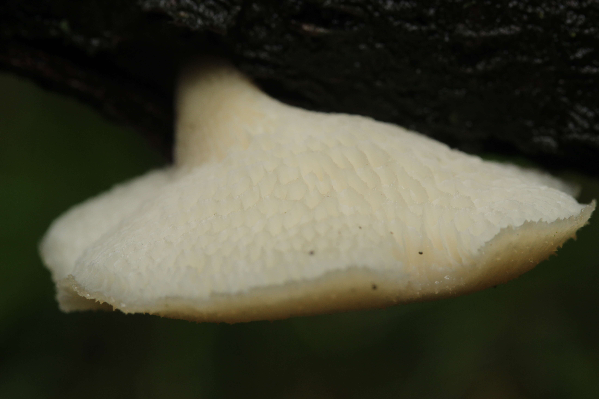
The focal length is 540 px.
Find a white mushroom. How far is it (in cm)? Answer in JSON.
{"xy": [300, 217], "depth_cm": 3.8}
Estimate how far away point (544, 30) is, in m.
0.047
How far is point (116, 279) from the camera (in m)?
0.038
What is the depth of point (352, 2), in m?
0.048
